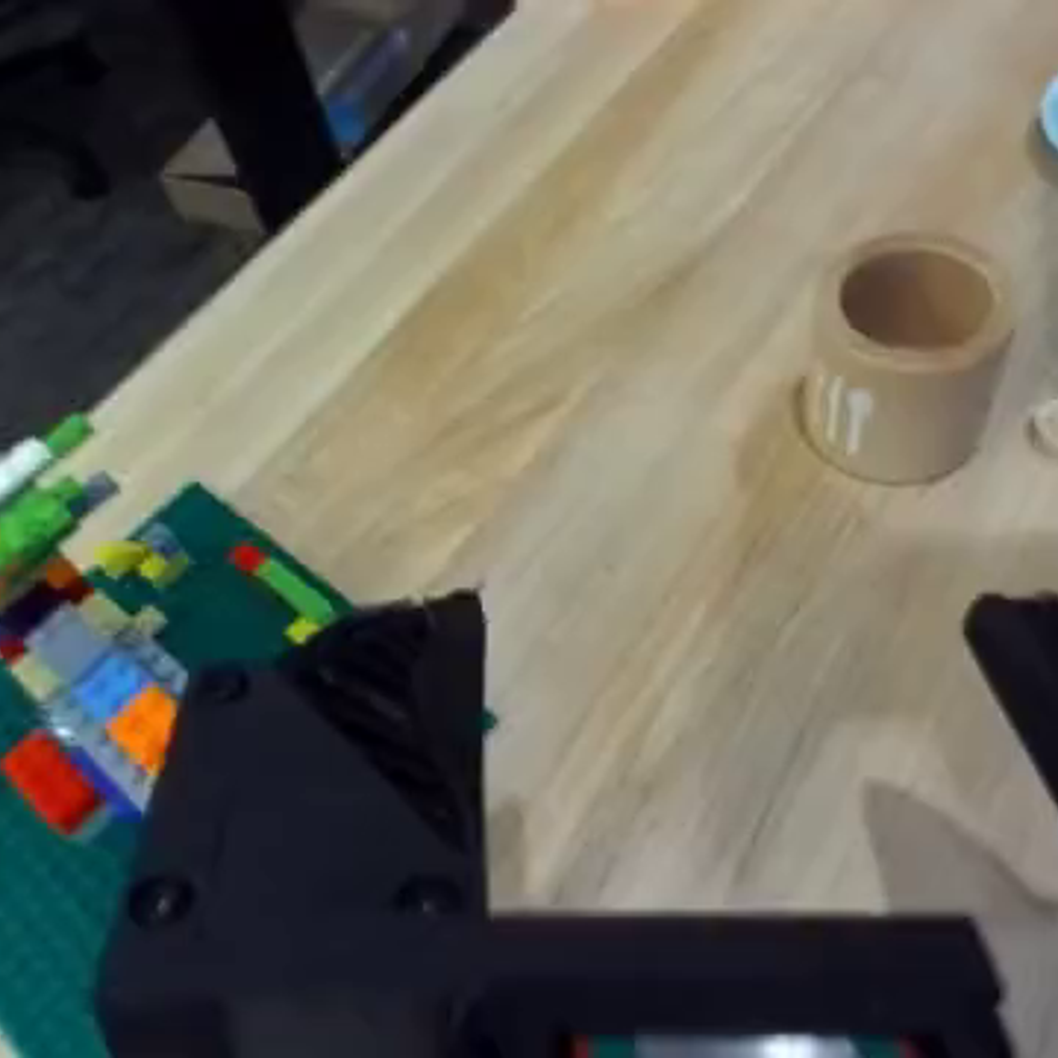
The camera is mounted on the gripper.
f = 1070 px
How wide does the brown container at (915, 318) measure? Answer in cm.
Something like 5.6cm.
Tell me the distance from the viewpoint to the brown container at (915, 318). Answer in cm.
About 35.1cm.
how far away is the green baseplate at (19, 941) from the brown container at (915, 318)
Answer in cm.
Approximately 34.1cm.
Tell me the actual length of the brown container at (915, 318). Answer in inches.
My estimate is 3.1in.
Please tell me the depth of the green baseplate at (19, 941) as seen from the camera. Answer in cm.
Around 31.8cm.
